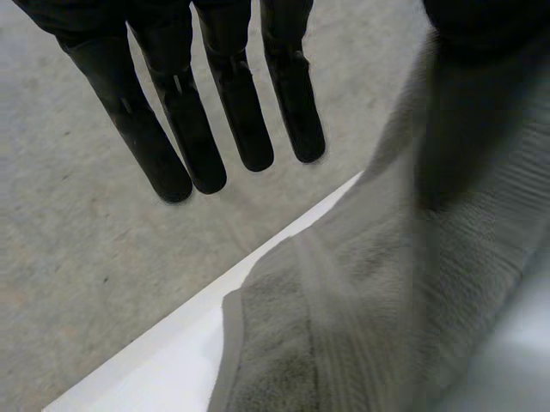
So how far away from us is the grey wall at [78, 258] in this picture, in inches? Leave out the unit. 19.4
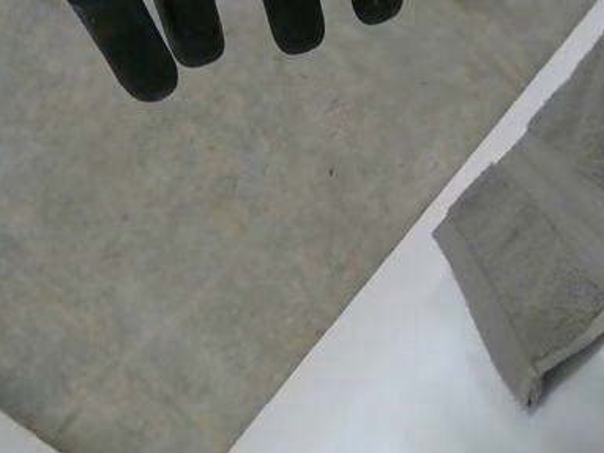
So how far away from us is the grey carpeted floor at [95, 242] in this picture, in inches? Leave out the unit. 23.5
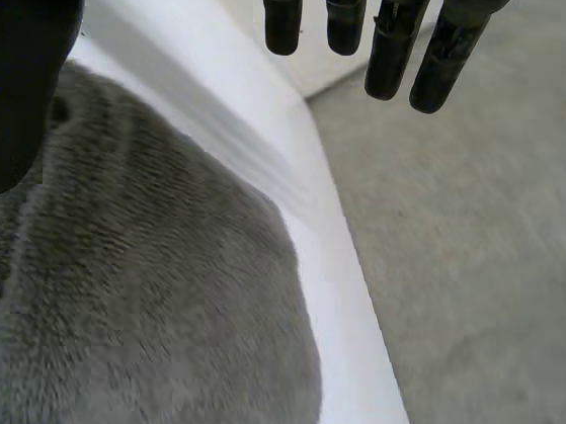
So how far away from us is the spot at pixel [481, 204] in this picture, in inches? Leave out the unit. 25.6
